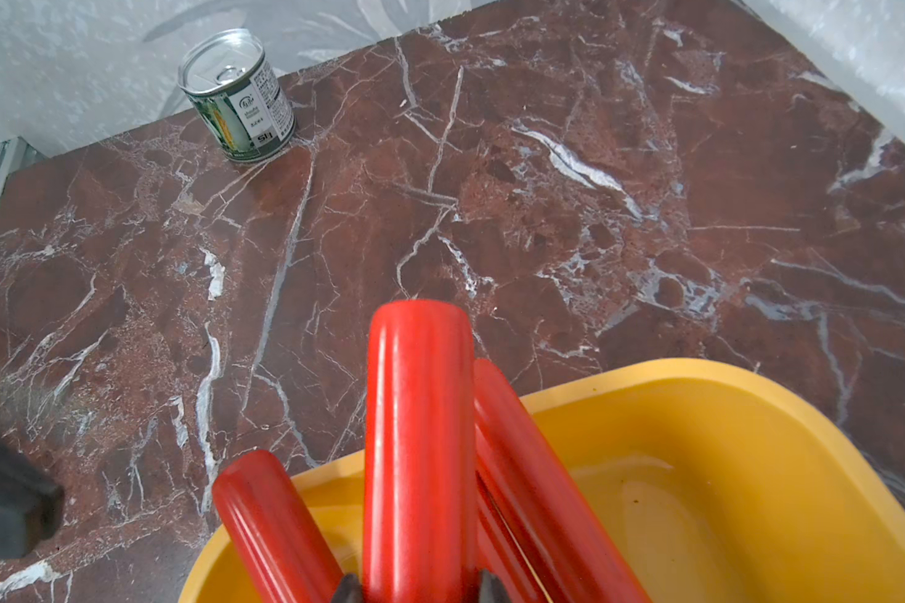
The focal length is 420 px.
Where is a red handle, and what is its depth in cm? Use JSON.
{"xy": [419, 440], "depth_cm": 8.7}
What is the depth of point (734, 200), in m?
0.27
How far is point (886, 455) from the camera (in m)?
0.20
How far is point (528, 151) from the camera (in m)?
0.32
